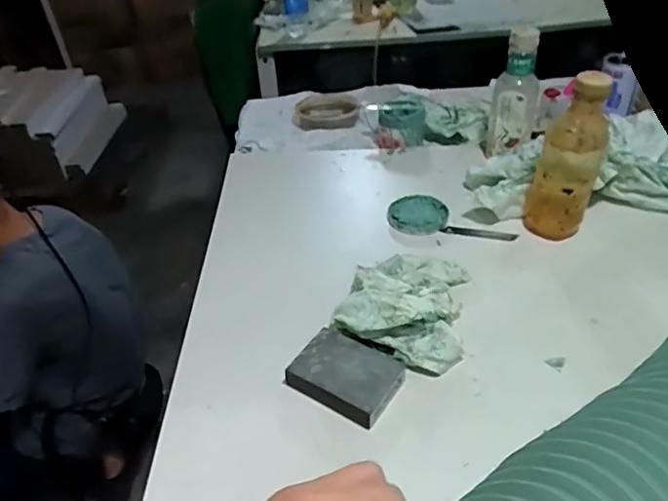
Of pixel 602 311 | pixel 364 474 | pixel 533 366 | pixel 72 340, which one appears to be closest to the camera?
pixel 364 474

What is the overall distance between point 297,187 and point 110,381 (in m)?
0.66

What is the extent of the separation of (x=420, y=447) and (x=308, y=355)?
138 millimetres

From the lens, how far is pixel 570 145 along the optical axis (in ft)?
2.03

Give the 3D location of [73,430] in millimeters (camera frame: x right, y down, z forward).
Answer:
(-580, 401, 1207)

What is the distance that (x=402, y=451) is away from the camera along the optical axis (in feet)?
1.67

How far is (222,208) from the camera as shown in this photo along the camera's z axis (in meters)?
0.77

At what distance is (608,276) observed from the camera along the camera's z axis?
0.64 metres

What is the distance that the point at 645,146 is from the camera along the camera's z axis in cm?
78.4

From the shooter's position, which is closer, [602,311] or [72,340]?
[602,311]

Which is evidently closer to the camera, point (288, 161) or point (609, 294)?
point (609, 294)

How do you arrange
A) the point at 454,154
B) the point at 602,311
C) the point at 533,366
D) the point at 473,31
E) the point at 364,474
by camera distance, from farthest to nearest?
the point at 473,31, the point at 454,154, the point at 602,311, the point at 533,366, the point at 364,474

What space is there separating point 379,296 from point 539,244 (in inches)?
10.68

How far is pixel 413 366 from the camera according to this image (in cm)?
53.8

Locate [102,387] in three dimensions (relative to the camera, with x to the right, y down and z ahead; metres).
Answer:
(-0.497, 0.295, 1.165)

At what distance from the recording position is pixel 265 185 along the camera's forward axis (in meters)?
0.84

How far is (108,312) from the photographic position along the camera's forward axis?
3.908 feet

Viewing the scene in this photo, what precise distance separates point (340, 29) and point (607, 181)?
1206 millimetres

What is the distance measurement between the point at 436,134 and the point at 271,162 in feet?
0.96

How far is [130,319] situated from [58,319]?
7.30 inches

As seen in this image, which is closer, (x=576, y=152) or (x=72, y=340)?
(x=576, y=152)

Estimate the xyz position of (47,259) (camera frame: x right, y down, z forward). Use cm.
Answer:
(-55.0, 1.8, 104.0)

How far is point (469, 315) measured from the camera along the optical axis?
614 mm
